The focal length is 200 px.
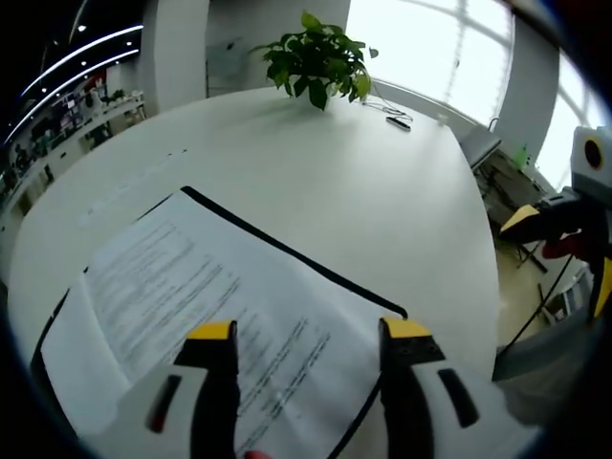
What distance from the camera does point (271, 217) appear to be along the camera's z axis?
0.227 meters

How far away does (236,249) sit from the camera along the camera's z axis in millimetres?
183

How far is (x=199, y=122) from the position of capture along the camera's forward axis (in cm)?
46.7

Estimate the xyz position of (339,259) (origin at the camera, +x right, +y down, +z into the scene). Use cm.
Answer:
(3.1, 3.0, 19.8)

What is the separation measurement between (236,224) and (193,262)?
0.215 feet

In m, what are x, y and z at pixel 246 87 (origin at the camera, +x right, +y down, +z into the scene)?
(-0.892, -2.037, 2.266)

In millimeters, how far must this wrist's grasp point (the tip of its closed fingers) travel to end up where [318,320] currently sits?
28

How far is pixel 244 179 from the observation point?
0.904ft

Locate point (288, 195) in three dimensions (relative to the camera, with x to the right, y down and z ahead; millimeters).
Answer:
(-26, -44, 259)

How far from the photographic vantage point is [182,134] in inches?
15.84

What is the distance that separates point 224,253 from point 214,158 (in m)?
0.220

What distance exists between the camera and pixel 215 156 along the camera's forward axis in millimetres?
320

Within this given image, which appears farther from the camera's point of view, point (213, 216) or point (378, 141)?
point (378, 141)

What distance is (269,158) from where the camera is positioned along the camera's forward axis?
326mm

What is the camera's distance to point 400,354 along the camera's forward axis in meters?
0.063

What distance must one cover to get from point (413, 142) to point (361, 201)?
0.428 meters

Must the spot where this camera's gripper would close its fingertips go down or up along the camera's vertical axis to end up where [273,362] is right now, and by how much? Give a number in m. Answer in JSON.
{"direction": "down", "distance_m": 0.033}

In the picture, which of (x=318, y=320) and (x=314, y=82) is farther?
(x=314, y=82)

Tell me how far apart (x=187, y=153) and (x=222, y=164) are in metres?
0.109

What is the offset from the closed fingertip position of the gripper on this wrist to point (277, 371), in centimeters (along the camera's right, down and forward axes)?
(-2.4, 3.8, -0.4)

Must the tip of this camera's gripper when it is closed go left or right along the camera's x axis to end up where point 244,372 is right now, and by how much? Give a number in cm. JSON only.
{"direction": "left", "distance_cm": 4.8}

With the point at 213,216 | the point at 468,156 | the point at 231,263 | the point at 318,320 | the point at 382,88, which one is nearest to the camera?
the point at 318,320

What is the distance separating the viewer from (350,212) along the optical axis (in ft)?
0.815

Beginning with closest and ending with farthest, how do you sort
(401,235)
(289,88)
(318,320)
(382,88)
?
(318,320) < (401,235) < (289,88) < (382,88)

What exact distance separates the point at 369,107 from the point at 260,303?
1.032 m

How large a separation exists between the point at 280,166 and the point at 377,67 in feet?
7.095

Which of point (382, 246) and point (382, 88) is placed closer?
point (382, 246)
